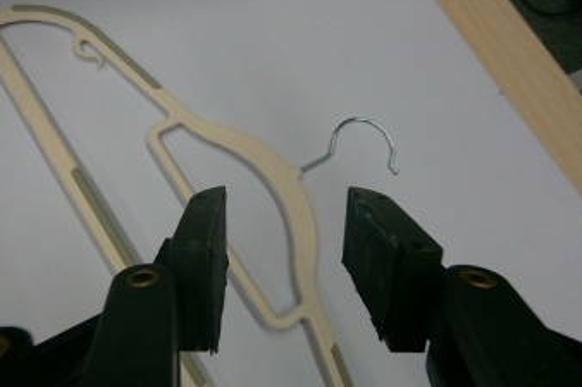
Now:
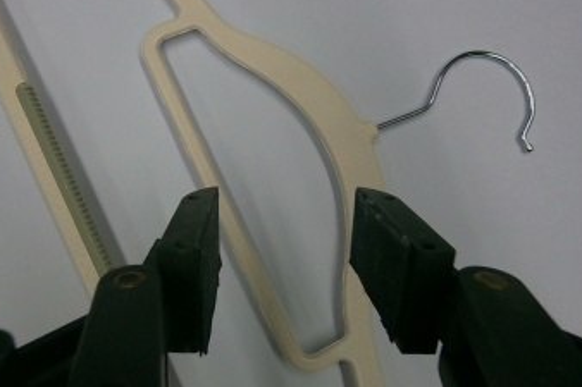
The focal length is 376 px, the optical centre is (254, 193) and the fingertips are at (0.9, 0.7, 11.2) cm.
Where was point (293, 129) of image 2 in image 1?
[249, 177]
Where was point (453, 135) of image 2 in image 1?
[349, 169]
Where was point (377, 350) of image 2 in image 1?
[325, 309]
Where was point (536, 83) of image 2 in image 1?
[393, 132]
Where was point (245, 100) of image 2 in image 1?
[216, 163]
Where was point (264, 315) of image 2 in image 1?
[245, 294]
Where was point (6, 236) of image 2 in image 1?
[68, 269]
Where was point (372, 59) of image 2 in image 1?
[292, 129]
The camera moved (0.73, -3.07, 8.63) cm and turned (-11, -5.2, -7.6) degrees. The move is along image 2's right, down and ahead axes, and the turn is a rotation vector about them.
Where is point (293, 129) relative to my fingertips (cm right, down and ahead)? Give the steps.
Same point in image 1: (249, 177)
Lens distortion: small
With the camera's turn undone = (249, 177) rotated by (11, 5.2, 7.6) degrees = (291, 105)
Disparity in y = 105 − 129 = -24 px
Pixels from centre = 105 − 193 = -88 px
Depth = (focal length × move down − pixels from centre × move ahead) ÷ disparity = (376 × (-3.07) − (-88) × 8.63) ÷ (-24) = (-1154.32 − (-759.44)) ÷ (-24) = -394.88 ÷ (-24) = 16.5 cm
Right of the camera = (x − centre x) × depth ÷ focal length = (293 − 254) × 16.5 ÷ 376 = 1.7 cm
Down from the camera = (y − centre y) × depth ÷ focal length = (129 − 193) × 16.5 ÷ 376 = -2.8 cm
From the fingertips = (right, down, depth) − fingertips = (1.7, -2.8, 16.5) − (0.9, 0.7, 11.2) = (0.8, -3.5, 5.3) cm
Would the fingertips close on that exact spot? no
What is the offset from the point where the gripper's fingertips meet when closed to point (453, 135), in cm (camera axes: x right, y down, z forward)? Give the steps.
Same point in image 1: (349, 169)
Lens distortion: small
With the camera's turn undone = (349, 169) rotated by (11, 5.2, 7.6) degrees = (397, 109)
Disparity in x = 397 − 453 = -56 px
Pixels from centre = 397 − 254 = 143 px
Depth = (focal length × move right − pixels from centre × move ahead) ÷ disparity = (376 × 0.73 − 143 × 8.63) ÷ (-56) = (274.48 − 1234.09) ÷ (-56) = -959.61 ÷ (-56) = 17.1 cm
Right of the camera ≈ 9.2 cm
Down from the camera ≈ -2.7 cm
From the fingertips = (right, down, depth) − fingertips = (9.2, -2.7, 17.1) − (0.9, 0.7, 11.2) = (8.3, -3.4, 5.9) cm
Would the fingertips close on that exact spot? no
